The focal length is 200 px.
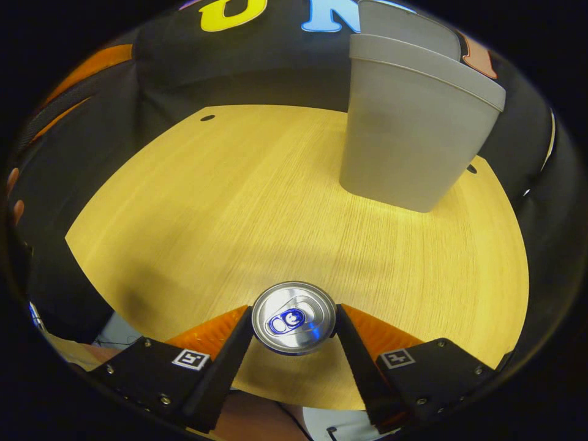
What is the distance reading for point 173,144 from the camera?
1.419 feet

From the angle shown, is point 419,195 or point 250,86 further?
point 250,86

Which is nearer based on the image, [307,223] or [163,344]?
[163,344]

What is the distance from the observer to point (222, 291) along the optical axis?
213 millimetres

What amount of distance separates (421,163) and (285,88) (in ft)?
1.72

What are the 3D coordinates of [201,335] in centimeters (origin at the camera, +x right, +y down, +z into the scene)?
(-5.9, 8.1, 9.1)

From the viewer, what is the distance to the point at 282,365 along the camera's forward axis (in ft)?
0.51

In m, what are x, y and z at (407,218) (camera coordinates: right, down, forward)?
(0.180, -0.005, 0.271)

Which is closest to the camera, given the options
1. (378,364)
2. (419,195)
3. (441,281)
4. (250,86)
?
(378,364)

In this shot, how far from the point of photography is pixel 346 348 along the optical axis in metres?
0.10

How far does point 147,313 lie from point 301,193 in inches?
12.56

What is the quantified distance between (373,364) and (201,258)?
0.24 meters

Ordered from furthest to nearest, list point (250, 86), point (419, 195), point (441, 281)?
point (250, 86)
point (419, 195)
point (441, 281)

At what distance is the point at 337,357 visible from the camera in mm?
160

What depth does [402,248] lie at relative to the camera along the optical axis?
0.24 metres

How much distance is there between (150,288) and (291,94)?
0.68m

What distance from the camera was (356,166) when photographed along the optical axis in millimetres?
257

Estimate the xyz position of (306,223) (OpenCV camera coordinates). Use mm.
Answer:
(18, 4, 270)

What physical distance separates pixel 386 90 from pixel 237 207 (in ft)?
0.88

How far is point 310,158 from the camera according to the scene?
354 millimetres

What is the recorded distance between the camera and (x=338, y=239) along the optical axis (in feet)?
0.83

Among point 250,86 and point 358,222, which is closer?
point 358,222

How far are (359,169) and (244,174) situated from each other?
19.9 cm
